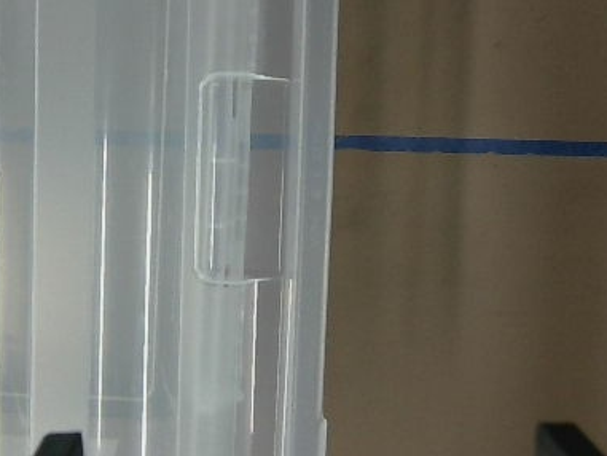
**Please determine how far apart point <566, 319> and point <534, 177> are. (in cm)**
Approximately 9.7 centimeters.

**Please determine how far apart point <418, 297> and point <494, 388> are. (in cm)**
Approximately 8.1 centimeters.

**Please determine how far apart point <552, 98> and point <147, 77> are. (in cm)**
Approximately 25.9 centimeters.

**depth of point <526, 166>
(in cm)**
About 49.2 centimeters from the camera.

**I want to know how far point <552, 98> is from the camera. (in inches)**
It's about 19.2 inches away.

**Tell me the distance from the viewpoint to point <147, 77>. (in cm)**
44.2 centimeters.

